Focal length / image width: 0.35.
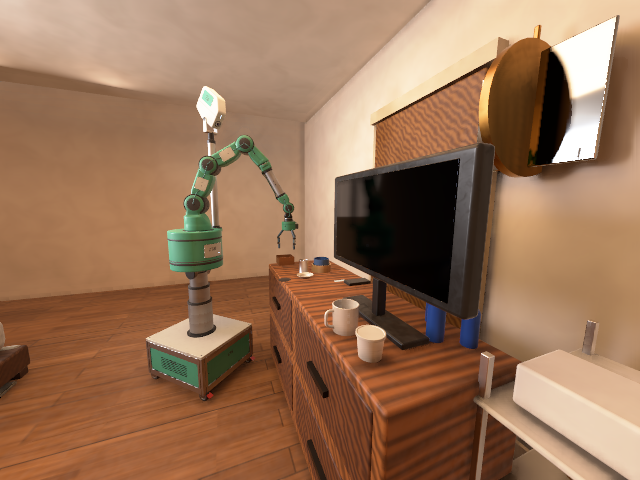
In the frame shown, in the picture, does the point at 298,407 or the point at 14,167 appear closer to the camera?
the point at 298,407

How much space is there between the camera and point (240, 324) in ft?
6.288

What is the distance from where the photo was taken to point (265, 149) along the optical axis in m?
4.064

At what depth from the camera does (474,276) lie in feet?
1.995

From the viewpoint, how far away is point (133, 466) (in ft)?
3.855

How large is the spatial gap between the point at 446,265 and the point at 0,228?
16.209 ft

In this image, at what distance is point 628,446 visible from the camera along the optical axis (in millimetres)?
448

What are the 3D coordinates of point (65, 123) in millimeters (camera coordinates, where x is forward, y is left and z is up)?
(3131, 3263, 1494)

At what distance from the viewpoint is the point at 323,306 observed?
114.8cm

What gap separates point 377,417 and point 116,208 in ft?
13.895

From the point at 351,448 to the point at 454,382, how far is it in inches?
13.96

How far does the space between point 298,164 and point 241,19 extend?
2528mm

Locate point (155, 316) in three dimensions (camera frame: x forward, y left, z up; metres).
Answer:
(2.742, 1.848, -0.859)

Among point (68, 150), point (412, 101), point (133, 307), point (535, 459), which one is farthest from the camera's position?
point (68, 150)

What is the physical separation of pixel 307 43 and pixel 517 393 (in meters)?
2.574

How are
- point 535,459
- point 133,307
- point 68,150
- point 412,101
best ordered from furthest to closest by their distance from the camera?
1. point 68,150
2. point 133,307
3. point 412,101
4. point 535,459

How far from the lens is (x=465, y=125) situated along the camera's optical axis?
4.412 feet

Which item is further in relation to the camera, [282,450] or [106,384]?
[106,384]

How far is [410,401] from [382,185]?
0.667 metres

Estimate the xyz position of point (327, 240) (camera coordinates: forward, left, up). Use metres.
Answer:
(3.428, -0.105, -0.007)

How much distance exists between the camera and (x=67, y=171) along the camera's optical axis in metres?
3.199

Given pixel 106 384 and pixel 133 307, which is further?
pixel 133 307

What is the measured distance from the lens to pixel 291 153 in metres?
4.230
